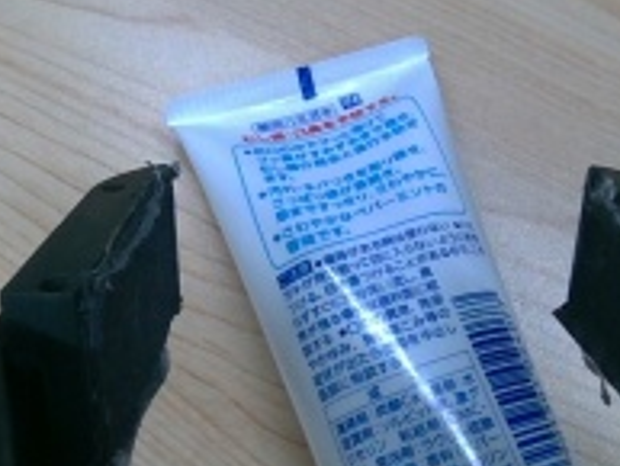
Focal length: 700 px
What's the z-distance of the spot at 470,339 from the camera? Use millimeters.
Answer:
119 millimeters, roughly.
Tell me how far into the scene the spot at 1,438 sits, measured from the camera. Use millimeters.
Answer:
Somewhere near 58 millimeters.
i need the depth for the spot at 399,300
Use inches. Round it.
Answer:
Somewhere near 5 inches.
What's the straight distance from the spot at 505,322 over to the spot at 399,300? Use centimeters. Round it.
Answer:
It comes to 2 centimeters.
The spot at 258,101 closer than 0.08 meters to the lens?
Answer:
no
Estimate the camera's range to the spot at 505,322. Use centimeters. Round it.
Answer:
It's 12 centimeters away.
